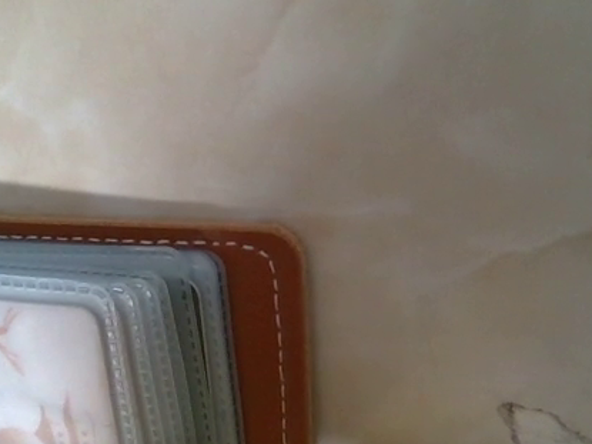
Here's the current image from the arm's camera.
pixel (30, 9) distance from lens: 8.1 centimeters
pixel (460, 257) range from camera: 7.5 centimeters
pixel (577, 72) distance to camera: 6.5 centimeters
camera range to pixel (579, 170): 6.8 centimeters
distance between pixel (314, 76) and pixel (109, 323): 4.3 centimeters
pixel (579, 170) / pixel (460, 257) distance: 1.7 centimeters
3D dist pixel (577, 72) to pixel (559, 147): 0.8 centimeters
